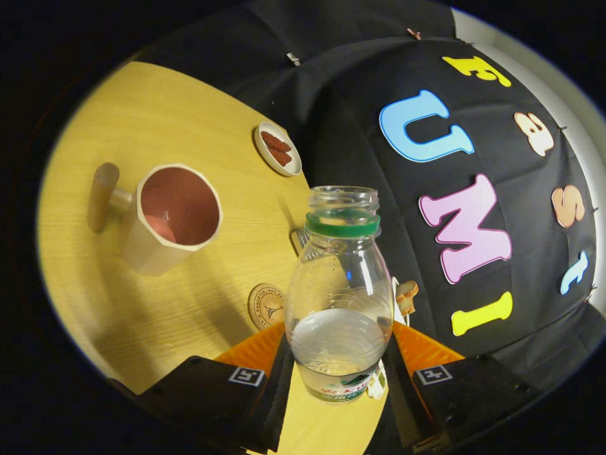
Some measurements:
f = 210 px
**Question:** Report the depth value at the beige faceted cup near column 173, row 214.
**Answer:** Maybe 7.3 in.

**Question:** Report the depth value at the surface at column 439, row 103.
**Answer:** Maybe 20.3 in.

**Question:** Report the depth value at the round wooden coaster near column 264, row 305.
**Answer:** Maybe 11.8 in.

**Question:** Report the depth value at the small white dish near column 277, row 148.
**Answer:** Maybe 23.0 in.

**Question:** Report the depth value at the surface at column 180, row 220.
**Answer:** Maybe 7.3 in.

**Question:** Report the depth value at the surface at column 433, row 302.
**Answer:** Maybe 22.9 in.

